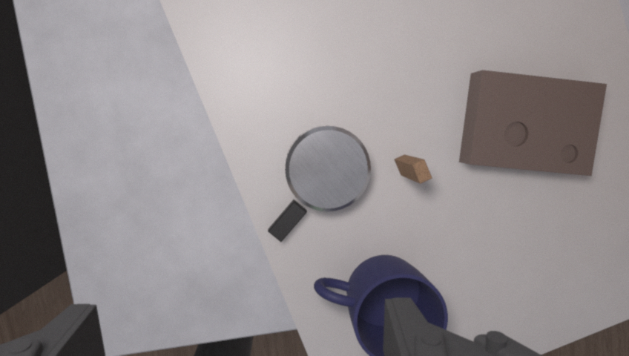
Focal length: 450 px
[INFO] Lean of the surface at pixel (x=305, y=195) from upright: 89°
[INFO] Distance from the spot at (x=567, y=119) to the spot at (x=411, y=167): 18 centimeters
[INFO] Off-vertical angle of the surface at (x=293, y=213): 90°
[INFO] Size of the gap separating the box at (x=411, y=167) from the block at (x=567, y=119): 5 centimeters
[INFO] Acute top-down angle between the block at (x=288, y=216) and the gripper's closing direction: 48°
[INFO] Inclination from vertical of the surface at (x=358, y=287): 1°
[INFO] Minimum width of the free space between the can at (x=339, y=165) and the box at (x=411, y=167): 3 centimeters
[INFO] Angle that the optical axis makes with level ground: 82°
